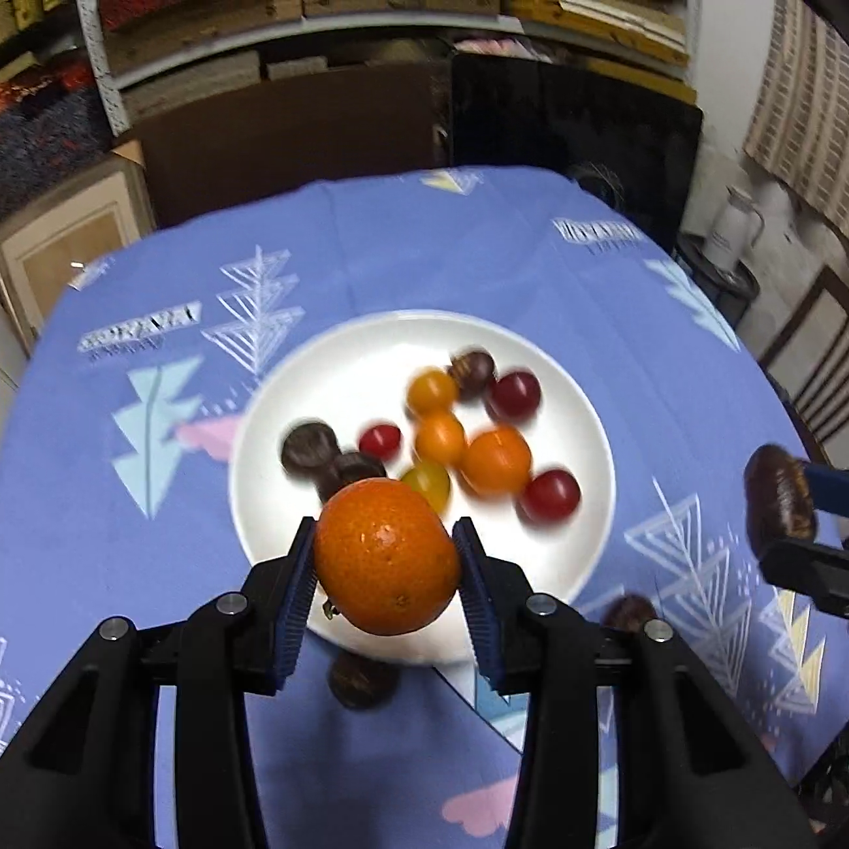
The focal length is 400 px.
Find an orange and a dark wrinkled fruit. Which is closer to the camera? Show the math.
Orange: pixel (384, 552), depth ≈ 9.3 cm
Dark wrinkled fruit: pixel (309, 449), depth ≈ 26.1 cm
Compare the depths: 9.3 < 26.1
Closer: orange
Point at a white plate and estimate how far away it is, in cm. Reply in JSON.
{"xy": [349, 379], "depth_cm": 31.4}
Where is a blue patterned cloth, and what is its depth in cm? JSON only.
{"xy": [109, 514], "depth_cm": 27.0}
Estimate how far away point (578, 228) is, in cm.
44.3
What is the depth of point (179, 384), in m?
0.34
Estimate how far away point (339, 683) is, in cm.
19.3
